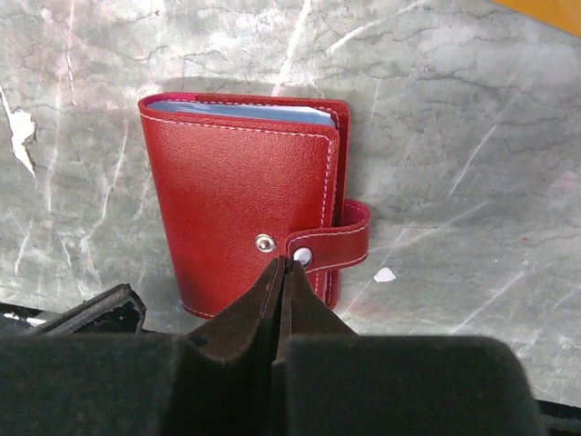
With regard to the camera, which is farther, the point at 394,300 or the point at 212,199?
the point at 394,300

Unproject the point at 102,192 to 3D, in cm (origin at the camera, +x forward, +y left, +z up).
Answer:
(18.8, 8.9, 1.2)

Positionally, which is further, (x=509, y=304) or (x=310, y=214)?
(x=509, y=304)

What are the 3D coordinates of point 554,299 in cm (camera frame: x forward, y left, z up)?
(17.1, -11.7, -3.6)

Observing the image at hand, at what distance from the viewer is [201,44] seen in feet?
0.459

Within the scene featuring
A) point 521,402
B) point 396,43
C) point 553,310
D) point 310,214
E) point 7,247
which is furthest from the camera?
point 7,247

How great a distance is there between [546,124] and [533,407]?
0.429 ft

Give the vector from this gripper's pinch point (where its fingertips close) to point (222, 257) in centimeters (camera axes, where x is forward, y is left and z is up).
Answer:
(2.2, 2.7, 0.1)

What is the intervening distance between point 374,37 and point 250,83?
0.046 meters

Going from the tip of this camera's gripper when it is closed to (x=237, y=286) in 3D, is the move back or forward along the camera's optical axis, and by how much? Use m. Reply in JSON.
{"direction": "forward", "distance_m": 0.030}

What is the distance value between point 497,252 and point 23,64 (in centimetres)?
20.9

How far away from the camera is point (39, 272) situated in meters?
0.233

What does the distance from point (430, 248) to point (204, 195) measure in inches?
3.84

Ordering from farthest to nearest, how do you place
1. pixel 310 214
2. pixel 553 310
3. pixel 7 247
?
pixel 7 247 > pixel 553 310 > pixel 310 214

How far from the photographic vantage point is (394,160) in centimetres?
15.0

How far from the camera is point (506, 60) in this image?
123 millimetres

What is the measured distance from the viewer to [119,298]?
16.1 centimetres

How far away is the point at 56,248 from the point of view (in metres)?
0.217

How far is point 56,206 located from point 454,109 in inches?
7.44

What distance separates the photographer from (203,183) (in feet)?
0.500

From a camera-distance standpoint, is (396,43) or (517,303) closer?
(396,43)

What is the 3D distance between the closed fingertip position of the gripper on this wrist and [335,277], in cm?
3.9

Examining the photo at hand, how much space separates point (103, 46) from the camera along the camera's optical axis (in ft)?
0.485

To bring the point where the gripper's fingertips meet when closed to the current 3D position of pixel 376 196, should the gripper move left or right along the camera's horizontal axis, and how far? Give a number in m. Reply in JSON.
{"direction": "right", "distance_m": 0.037}

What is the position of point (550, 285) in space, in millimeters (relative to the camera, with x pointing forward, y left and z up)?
(167, -113, -29)

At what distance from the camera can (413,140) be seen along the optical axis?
5.66 inches

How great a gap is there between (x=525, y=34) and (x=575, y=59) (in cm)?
1.8
